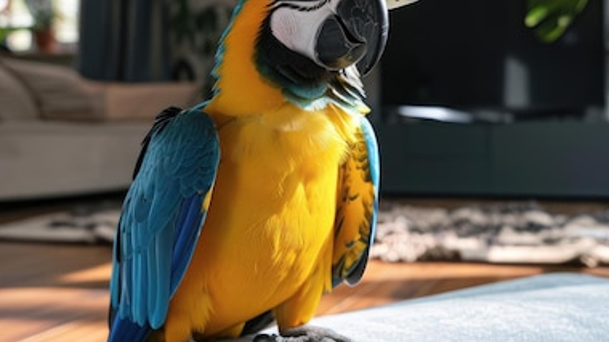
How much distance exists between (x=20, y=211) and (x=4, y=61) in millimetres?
1101

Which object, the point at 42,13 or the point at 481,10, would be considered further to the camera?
the point at 42,13

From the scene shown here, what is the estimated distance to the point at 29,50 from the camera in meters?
5.95

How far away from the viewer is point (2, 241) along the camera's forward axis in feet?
8.31

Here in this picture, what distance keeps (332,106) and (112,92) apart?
12.2 ft

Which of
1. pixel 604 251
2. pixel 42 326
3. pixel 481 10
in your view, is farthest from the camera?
pixel 481 10

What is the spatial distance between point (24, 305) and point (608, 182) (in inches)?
124

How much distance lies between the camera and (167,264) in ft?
2.22

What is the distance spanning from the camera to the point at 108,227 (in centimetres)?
254

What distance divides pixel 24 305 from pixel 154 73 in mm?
4178

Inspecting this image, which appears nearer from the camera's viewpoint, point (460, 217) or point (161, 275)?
point (161, 275)

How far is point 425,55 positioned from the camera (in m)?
4.46

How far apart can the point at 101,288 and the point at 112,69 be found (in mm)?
3912

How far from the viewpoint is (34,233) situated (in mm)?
2573

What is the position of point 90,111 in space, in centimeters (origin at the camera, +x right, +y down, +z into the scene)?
(-112, -31, 409)

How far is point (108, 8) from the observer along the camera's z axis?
216 inches

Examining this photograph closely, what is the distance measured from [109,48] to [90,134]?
189 cm

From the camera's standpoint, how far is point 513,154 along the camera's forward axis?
4070 millimetres

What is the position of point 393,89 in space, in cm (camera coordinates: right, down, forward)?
(53, -49, 453)

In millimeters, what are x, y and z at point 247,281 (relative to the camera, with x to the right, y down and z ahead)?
(-51, 100, 700)

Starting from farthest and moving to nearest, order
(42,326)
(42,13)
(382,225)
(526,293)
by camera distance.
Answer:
1. (42,13)
2. (382,225)
3. (42,326)
4. (526,293)

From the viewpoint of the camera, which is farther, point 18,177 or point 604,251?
point 18,177

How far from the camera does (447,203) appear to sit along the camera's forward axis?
384 centimetres
